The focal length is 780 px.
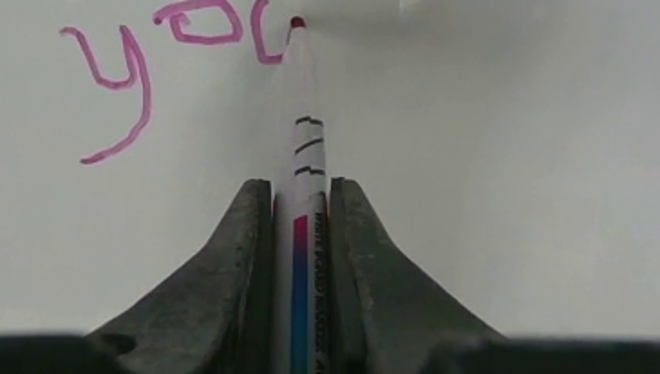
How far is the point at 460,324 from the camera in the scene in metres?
0.084

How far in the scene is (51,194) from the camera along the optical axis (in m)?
0.234

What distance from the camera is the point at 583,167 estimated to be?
0.216 metres

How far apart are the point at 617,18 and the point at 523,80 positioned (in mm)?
27

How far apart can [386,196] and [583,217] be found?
57 millimetres

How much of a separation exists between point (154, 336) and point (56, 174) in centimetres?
16.6

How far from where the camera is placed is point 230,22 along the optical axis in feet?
0.632

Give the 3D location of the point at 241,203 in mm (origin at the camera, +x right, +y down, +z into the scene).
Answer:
(-15, 2, 128)

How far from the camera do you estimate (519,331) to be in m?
0.265

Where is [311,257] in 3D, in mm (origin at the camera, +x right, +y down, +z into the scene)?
(-3, 10, 117)

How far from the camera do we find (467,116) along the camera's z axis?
8.13 inches

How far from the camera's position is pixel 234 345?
0.255 ft

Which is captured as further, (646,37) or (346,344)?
(646,37)

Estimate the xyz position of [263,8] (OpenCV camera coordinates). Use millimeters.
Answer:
(-17, -44, 189)

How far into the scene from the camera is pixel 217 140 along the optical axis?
21.7 centimetres

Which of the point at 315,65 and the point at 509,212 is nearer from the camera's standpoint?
the point at 315,65

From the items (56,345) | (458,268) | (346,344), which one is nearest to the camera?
(56,345)

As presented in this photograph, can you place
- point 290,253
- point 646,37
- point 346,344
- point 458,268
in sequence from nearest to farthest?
1. point 346,344
2. point 290,253
3. point 646,37
4. point 458,268

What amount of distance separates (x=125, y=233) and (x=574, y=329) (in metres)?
0.148

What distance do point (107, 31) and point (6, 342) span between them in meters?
0.174

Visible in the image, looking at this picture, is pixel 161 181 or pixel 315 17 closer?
pixel 315 17

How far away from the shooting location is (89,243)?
24.7cm

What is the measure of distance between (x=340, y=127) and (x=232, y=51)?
3.6 centimetres
